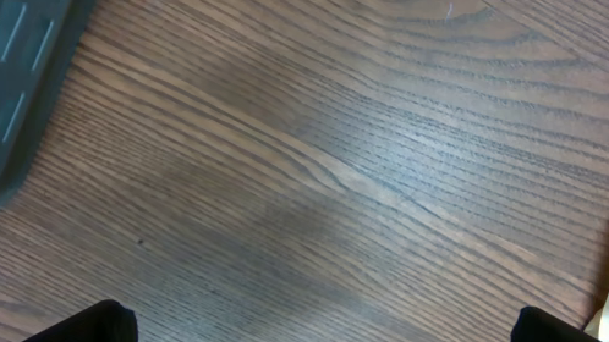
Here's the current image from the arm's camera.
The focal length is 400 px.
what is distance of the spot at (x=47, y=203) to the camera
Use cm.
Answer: 23.9 cm
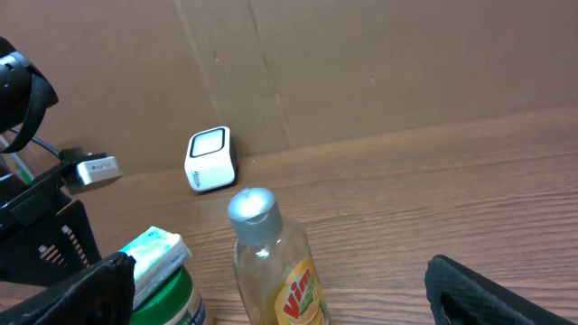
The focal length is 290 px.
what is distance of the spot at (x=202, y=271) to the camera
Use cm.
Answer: 37.6 cm
